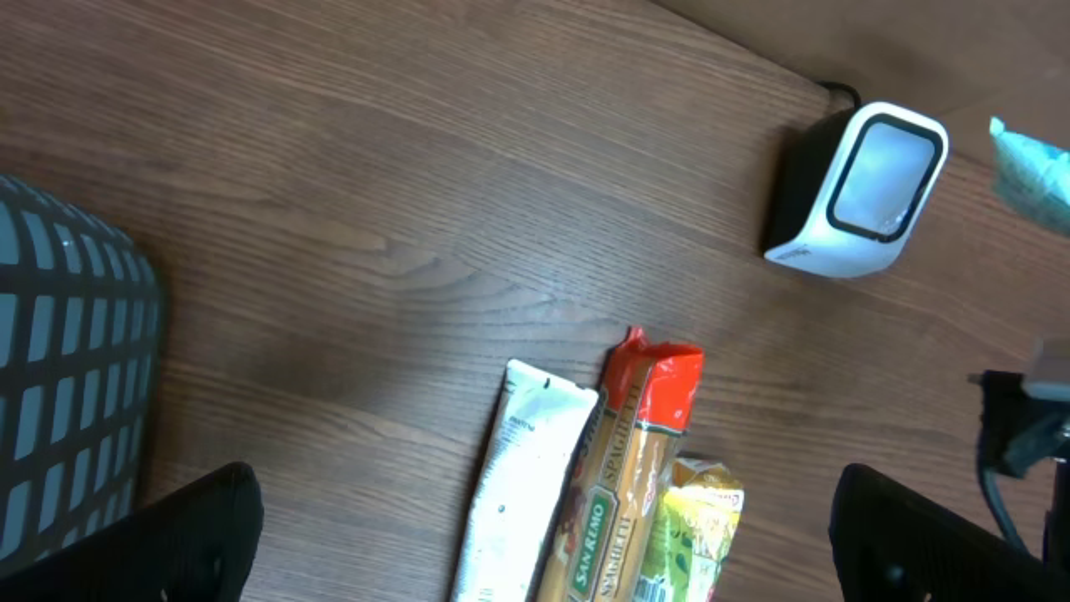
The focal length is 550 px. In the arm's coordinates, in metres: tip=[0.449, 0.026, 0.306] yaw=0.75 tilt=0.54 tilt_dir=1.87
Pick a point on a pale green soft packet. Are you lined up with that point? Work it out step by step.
Pale green soft packet: pixel (1030, 184)
Where the gripper would land: (428, 356)
Gap right in the image ~ 0.296 m
Gap up in the image ~ 0.103 m
Image right, in the arm's axes = (cos(yaw), sin(yaw)) = (cos(0.75), sin(0.75)) = (0.732, 0.682)
Image up, in the arm's axes = (-sin(yaw), cos(yaw)) = (-0.682, 0.732)
Move = gap right * image right + gap up * image up = 0.296 * (0.732, 0.682) + 0.103 * (-0.682, 0.732) = (0.146, 0.277) m
Target = tip + move = (0.449, 0.026) + (0.146, 0.277) = (0.595, 0.303) m
Distance to move = sqrt(0.146**2 + 0.277**2) = 0.313 m
Lined up (within 0.02 m)? 0.313 >= 0.02, so no
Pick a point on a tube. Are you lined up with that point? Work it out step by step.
Tube: pixel (544, 403)
Where the gripper would land: (428, 356)
Gap right in the image ~ 0.078 m
Gap up in the image ~ -0.030 m
Image right, in the arm's axes = (cos(yaw), sin(yaw)) = (cos(0.75), sin(0.75)) = (0.732, 0.682)
Image up, in the arm's axes = (-sin(yaw), cos(yaw)) = (-0.682, 0.732)
Move = gap right * image right + gap up * image up = 0.078 * (0.732, 0.682) + (-0.030) * (-0.682, 0.732) = (0.078, 0.031) m
Target = tip + move = (0.449, 0.026) + (0.078, 0.031) = (0.527, 0.057) m
Distance to move = sqrt(0.078**2 + 0.031**2) = 0.084 m
Lined up (within 0.02 m)? 0.084 >= 0.02, so no
